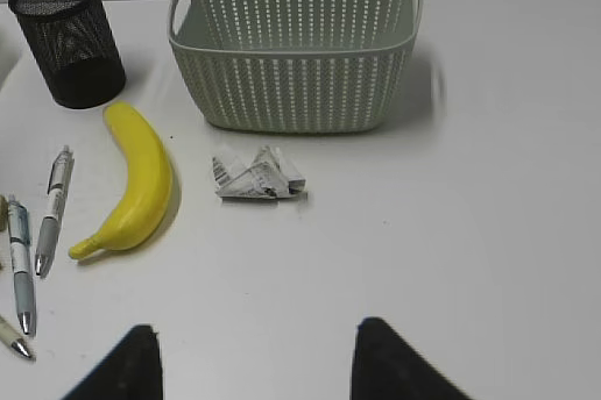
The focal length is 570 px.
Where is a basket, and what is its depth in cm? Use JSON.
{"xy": [275, 58], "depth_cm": 44.1}
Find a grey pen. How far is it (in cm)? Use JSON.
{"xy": [59, 177], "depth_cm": 50.1}
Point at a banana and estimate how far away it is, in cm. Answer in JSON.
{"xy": [140, 209], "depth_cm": 43.6}
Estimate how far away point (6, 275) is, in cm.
44.3
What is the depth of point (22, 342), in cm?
39.8
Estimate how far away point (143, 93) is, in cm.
57.6
